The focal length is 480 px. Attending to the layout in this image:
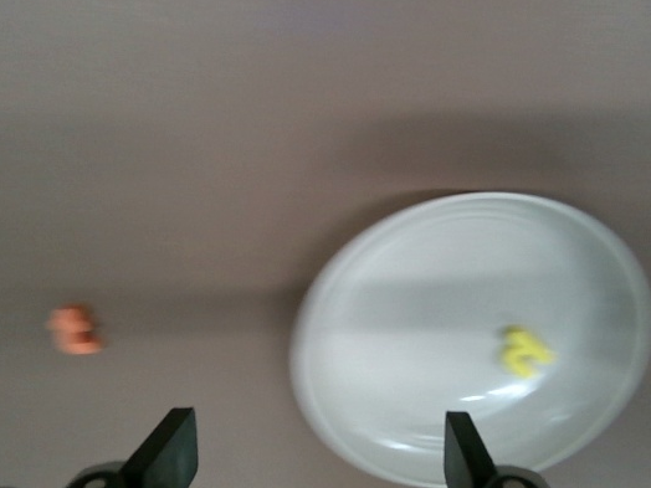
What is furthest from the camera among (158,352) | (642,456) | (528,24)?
(642,456)

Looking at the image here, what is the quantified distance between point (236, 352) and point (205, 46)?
171mm

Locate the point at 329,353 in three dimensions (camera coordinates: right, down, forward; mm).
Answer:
(3, 64, 280)

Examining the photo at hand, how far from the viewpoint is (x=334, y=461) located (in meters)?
0.33

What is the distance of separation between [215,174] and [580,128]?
19.0cm

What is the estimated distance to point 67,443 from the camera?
0.32 meters

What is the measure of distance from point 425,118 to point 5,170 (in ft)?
0.71

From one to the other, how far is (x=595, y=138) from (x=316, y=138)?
5.70 inches

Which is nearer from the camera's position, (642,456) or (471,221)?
(471,221)

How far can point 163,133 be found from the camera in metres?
0.25

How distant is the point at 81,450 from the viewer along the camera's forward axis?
12.86 inches

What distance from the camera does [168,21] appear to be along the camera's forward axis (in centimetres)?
22.7

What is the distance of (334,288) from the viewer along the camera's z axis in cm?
26.0

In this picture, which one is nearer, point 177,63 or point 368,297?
point 177,63

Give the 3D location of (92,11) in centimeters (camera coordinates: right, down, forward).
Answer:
(-10.6, -10.6, 22.6)

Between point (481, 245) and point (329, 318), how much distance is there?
9.4cm

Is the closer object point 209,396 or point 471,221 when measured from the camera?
point 471,221

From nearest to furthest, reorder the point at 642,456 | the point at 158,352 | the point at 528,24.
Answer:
the point at 528,24 < the point at 158,352 < the point at 642,456

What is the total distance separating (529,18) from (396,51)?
0.211 ft

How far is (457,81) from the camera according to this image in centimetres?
23.3

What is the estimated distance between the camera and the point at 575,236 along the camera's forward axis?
0.813ft

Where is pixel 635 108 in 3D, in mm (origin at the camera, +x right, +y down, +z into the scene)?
(158, -69, 234)

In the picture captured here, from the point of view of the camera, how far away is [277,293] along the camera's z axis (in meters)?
0.28
